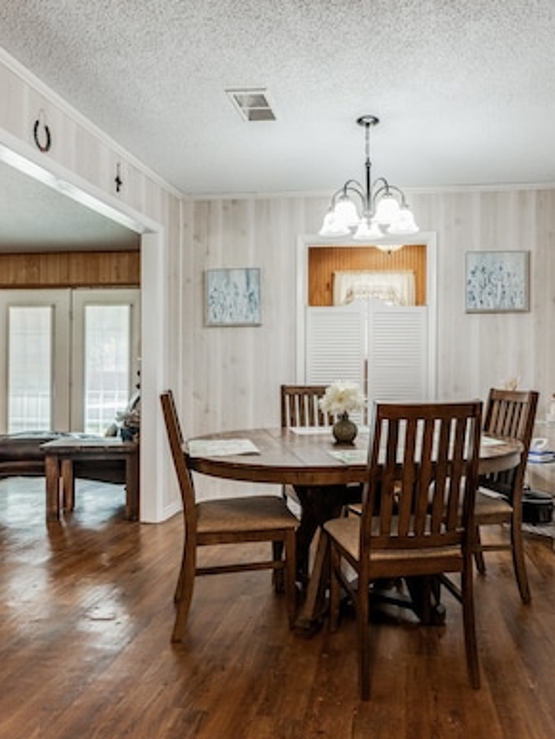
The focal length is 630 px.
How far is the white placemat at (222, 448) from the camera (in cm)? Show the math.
Endpoints: (186, 451), (259, 448)
Physical span ~ 33.1 cm
Apparent span = sqrt((259 - 186)**2 + (451 - 448)**2) = 73 px
Distance from the camera = focal length * physical span / apparent span = 630 * 33.1 / 73 = 285.7 cm
